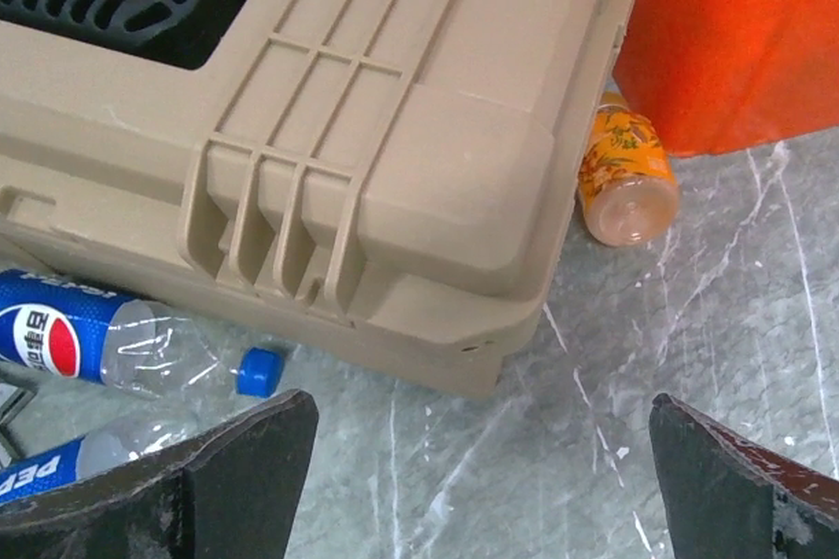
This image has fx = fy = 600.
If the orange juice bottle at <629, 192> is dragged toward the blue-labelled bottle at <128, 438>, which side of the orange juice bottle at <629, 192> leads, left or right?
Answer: Left
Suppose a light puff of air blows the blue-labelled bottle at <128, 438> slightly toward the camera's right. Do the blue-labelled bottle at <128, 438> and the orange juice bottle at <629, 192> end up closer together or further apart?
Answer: Closer together
